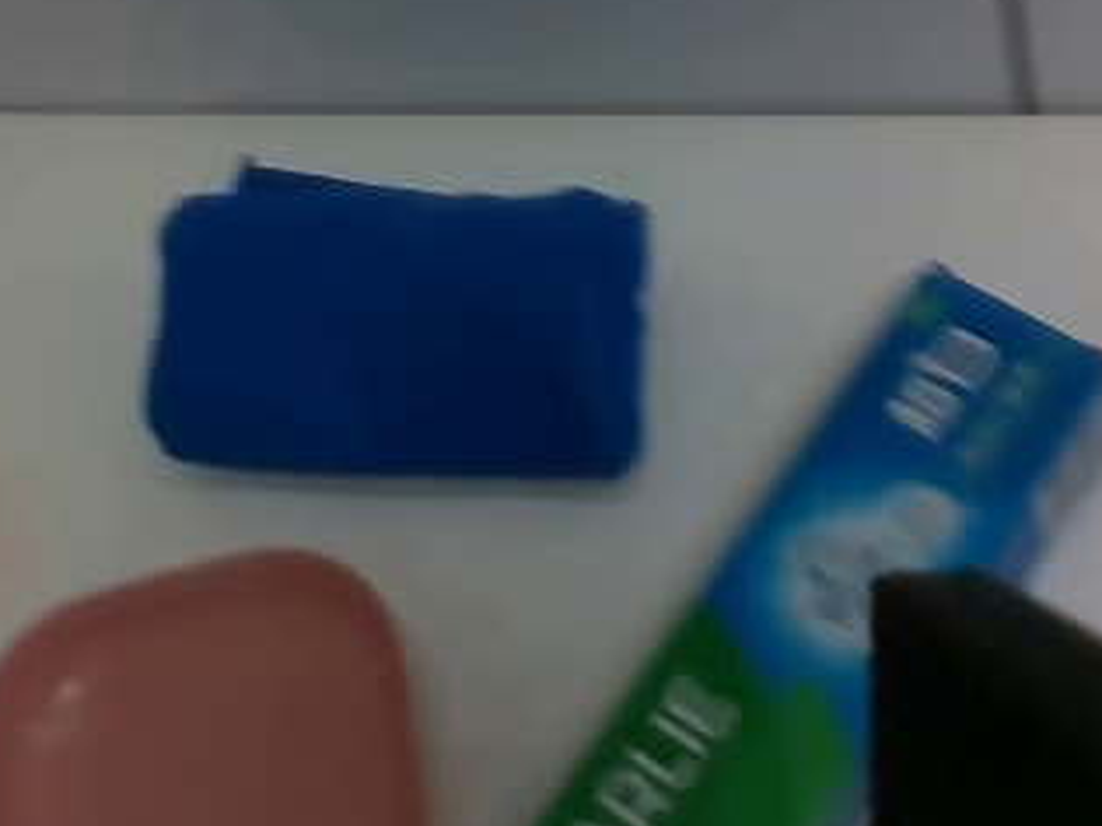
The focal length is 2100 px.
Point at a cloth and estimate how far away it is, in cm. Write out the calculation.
Location: (355, 327)
Edge pixels: (161, 308), (642, 348)
Size in pixels = sqrt((642 - 161)^2 + (348 - 308)^2) = 483 px
Actual size ≈ 15.0 cm
Distance = focal length * actual size / size in pixels = 2100 * 15.0 / 483 = 65.2 cm
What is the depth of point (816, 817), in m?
0.502
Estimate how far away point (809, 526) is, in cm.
54.2
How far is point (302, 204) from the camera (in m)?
0.647
